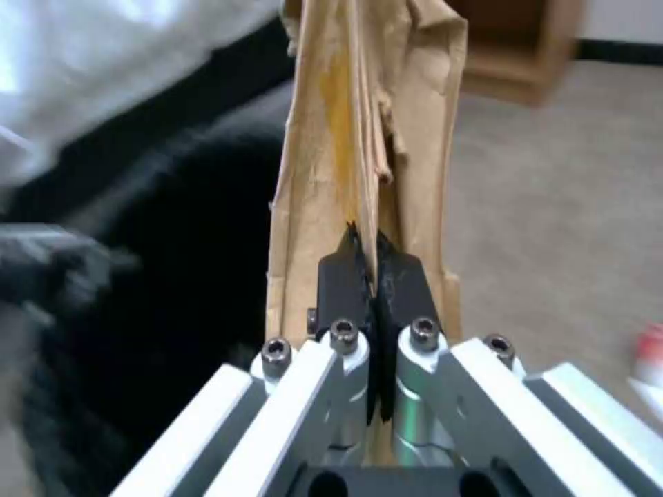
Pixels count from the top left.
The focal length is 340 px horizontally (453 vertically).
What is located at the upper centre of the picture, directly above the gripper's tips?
It is a crumpled piece of brown paper or cardboard with a yellowish stain.
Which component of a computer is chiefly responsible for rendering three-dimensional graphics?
The graphics processing unit
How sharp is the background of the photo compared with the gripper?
Noticeably blurrier
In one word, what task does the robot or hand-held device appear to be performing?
Cleaning
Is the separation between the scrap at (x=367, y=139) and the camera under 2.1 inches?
No.
